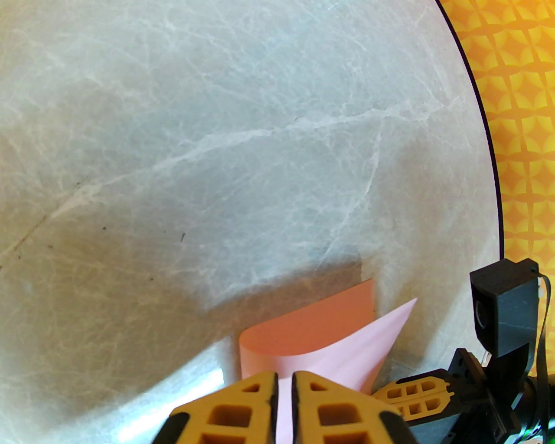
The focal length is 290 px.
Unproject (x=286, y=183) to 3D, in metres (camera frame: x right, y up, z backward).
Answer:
(0.004, 0.020, -0.120)

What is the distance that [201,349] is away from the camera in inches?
4.01

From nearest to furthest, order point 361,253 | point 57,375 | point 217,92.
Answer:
point 57,375
point 217,92
point 361,253

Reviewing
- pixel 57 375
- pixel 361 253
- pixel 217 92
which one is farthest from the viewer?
pixel 361 253

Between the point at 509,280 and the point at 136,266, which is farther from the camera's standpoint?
the point at 509,280

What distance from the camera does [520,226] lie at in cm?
38.3

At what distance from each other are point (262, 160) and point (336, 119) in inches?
1.98

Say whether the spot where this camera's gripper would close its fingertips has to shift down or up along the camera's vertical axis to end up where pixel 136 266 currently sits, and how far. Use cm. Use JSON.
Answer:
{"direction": "up", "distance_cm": 3.5}

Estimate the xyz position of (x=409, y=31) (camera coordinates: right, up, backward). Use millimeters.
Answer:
(119, 181, -189)

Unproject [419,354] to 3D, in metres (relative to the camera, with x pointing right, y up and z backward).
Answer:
(0.118, -0.101, -0.204)

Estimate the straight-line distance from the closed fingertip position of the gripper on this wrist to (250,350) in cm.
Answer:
1.8

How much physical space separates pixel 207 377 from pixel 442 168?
0.746 ft

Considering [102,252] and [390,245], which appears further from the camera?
[390,245]

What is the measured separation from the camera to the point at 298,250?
4.93 inches

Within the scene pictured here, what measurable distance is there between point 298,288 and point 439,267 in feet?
0.49

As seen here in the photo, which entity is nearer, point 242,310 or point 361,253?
point 242,310

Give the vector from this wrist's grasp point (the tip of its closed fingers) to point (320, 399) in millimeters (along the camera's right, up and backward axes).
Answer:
(17, 1, 23)

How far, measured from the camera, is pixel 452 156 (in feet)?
0.73

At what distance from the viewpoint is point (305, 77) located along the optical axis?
12.4 centimetres

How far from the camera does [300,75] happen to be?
12.2 centimetres

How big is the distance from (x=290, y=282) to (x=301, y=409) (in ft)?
0.21

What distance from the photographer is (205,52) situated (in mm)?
95

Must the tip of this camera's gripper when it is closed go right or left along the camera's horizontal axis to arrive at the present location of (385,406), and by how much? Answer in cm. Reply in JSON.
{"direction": "right", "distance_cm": 3.4}

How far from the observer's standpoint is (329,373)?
0.13 meters

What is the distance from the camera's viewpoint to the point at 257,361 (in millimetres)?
108

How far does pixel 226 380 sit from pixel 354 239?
0.300ft

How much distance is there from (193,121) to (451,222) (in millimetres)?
226
